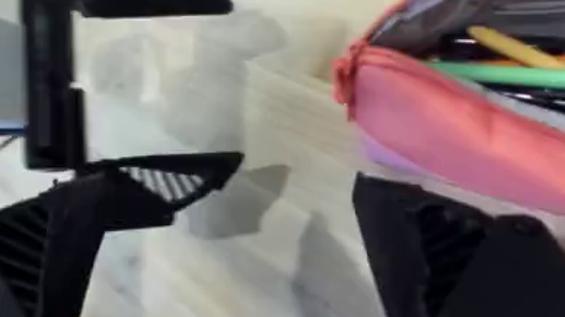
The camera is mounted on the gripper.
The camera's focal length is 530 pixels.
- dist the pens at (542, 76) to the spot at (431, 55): 6.8 centimetres
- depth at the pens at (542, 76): 29.7 centimetres
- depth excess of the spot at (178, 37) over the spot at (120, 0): 15.2 centimetres
